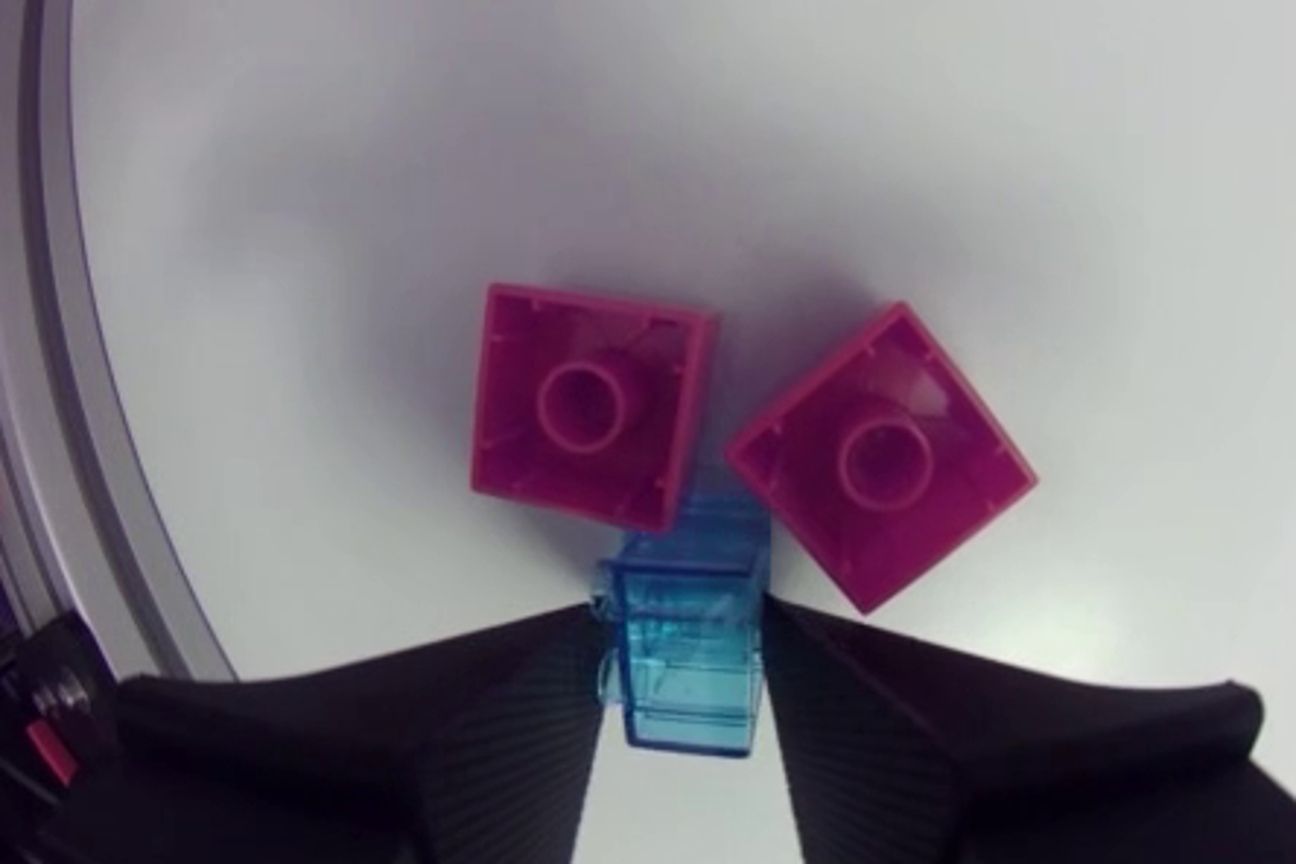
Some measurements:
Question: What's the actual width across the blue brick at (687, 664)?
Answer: Approx. 2.2 centimeters

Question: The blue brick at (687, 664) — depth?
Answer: Approx. 8.9 centimeters

